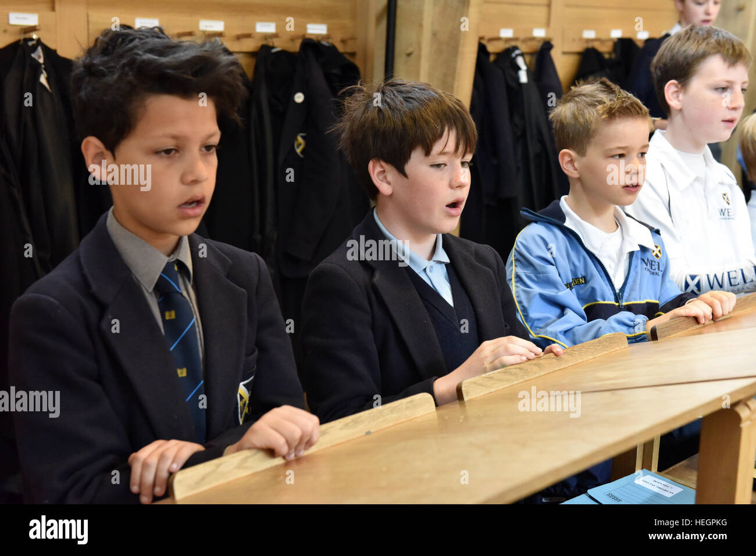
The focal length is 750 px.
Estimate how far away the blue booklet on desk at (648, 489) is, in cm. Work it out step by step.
Edges: (588, 491), (695, 491)
Physical size ~ 23.6 cm
Size in the image = 695 - 588 = 107 px
Distance from the camera = focal length * physical size / size in the image = 750 * 23.6 / 107 = 165.4 cm
